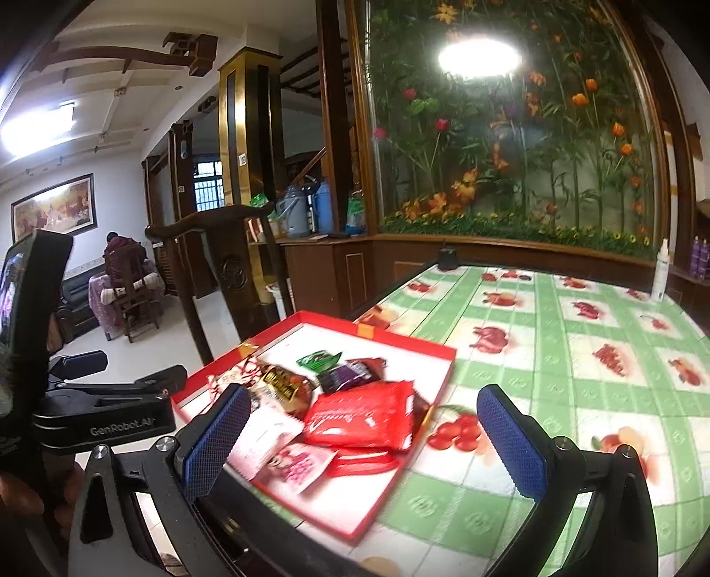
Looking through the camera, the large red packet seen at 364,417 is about 8.3 inches away.
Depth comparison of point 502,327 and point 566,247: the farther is point 566,247.
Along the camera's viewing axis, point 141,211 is 134.2 inches out.
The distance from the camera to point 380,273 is 66.9 inches.
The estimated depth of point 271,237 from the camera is 32.8 inches.
